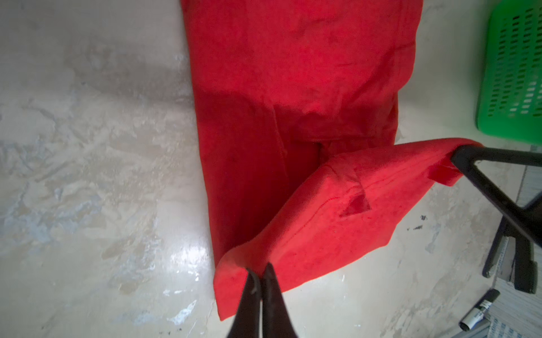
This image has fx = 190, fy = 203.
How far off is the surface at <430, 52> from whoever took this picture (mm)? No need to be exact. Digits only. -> 261
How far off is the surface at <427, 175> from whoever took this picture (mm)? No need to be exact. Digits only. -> 193
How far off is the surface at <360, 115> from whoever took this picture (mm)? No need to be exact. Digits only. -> 219
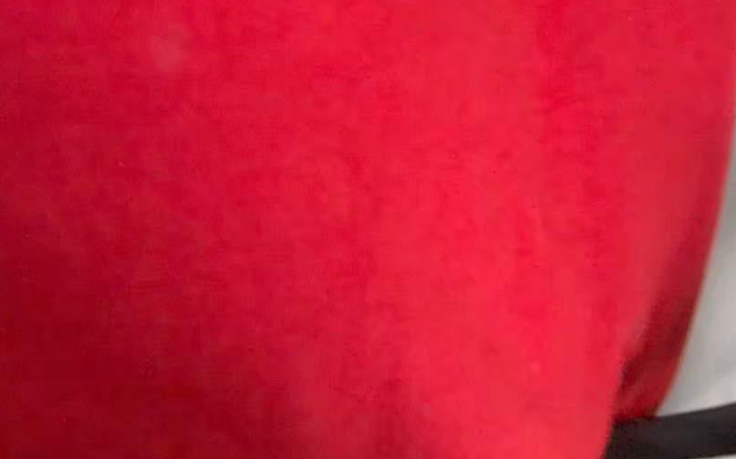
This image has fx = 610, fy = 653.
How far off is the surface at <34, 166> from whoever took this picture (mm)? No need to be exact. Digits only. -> 65
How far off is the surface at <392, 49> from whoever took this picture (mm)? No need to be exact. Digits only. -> 82
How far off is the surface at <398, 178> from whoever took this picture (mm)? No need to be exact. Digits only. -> 86
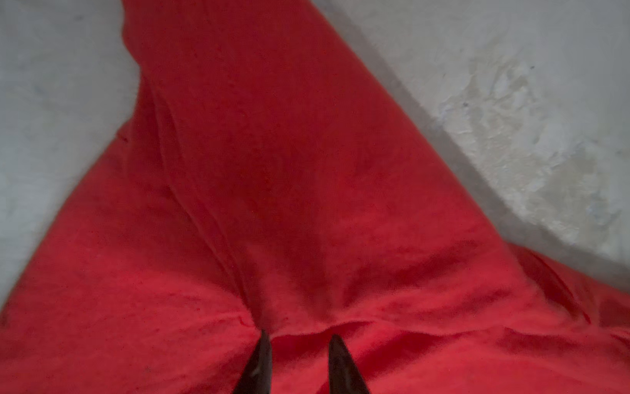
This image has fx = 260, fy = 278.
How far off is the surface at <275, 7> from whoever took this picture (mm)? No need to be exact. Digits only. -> 79
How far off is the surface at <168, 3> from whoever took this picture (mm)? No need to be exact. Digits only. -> 74
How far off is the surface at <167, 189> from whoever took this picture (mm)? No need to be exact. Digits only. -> 87
